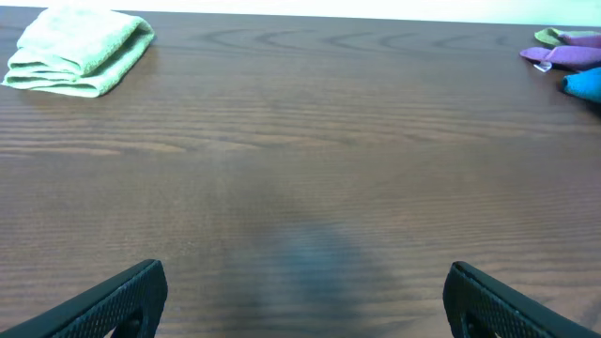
| depth reading for the spot at pixel (302,237) | 252 millimetres |
| closer one (the spot at pixel (28,269), the spot at pixel (335,135)) | the spot at pixel (28,269) |
| distance from the spot at pixel (543,271) to the spot at pixel (335,135) | 223 millimetres |
